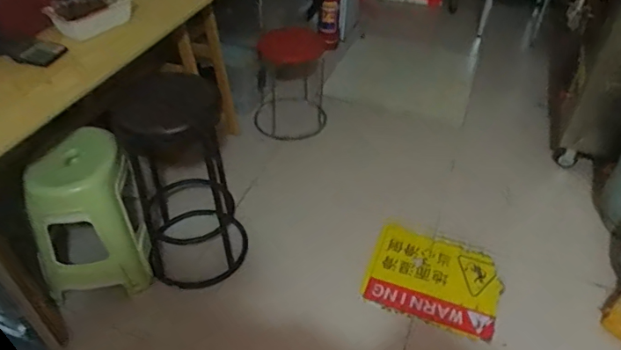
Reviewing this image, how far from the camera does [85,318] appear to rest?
1.763m

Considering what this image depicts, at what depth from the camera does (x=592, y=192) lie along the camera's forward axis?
7.409 feet

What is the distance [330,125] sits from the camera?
2.552 metres

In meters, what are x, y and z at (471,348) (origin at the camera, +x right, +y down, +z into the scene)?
(0.531, 0.572, 1.614)

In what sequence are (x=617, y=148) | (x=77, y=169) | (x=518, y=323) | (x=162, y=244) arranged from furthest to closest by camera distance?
(x=617, y=148) > (x=162, y=244) > (x=518, y=323) > (x=77, y=169)

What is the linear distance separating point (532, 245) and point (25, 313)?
1851 mm

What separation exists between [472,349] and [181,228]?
121.9 centimetres

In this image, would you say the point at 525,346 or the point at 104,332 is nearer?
the point at 525,346

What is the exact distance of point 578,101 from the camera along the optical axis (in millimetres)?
2170

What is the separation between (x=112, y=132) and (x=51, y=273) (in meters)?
0.516

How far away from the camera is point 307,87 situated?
2561 millimetres

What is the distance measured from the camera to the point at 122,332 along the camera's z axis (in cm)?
181.6

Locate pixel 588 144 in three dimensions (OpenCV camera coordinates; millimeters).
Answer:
(1275, -139, 2244)

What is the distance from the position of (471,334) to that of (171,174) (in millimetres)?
1600

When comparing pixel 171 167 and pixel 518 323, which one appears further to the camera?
pixel 171 167

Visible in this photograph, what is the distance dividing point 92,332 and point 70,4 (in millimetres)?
1145

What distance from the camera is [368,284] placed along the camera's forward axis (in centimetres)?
178.1

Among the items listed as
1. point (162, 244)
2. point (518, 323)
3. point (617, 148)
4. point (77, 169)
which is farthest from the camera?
point (617, 148)

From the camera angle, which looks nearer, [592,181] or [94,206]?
[94,206]

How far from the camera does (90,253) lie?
1650mm

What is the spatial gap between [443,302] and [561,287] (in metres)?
0.447

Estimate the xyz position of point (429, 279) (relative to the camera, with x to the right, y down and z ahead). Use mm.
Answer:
(442, 386, 1817)

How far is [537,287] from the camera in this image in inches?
70.47
